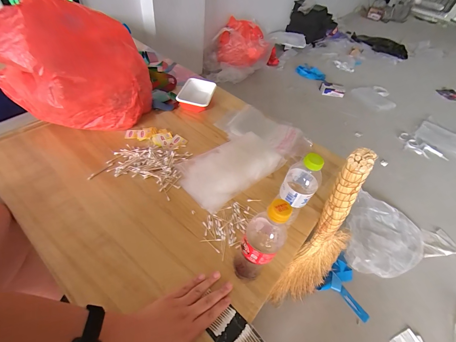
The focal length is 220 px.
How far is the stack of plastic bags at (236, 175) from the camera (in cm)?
61.7
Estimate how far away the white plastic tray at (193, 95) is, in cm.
87.5
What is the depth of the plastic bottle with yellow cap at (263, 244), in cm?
38.3
